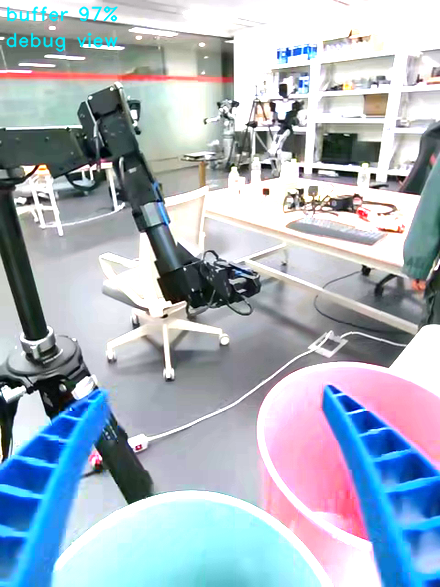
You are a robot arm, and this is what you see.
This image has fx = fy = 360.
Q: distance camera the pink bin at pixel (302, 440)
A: 1.1 feet
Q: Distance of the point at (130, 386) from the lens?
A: 6.2 feet
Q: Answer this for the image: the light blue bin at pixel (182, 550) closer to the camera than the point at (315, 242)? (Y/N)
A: Y
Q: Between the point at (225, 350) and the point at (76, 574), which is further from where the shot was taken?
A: the point at (225, 350)
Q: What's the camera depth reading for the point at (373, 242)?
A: 4.9 feet
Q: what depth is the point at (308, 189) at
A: 7.4 feet
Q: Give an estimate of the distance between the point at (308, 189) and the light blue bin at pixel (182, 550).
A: 7.4 feet
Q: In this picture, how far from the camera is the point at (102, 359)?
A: 6.9 feet
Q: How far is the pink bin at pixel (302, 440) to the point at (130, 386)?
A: 5.5 feet
